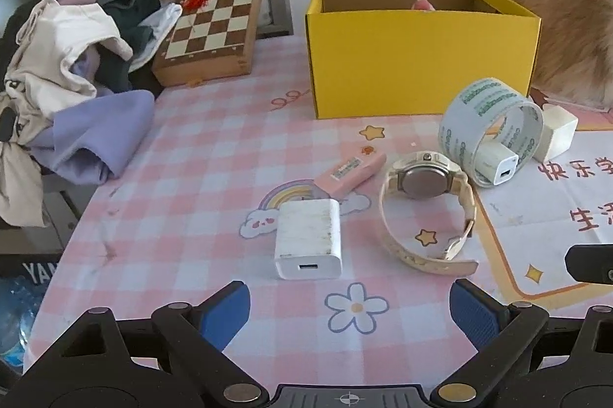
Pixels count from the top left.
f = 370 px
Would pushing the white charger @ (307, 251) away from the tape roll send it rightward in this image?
No.
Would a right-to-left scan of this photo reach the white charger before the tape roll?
No.
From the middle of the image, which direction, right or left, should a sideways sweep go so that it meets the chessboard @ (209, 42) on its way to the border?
Left.
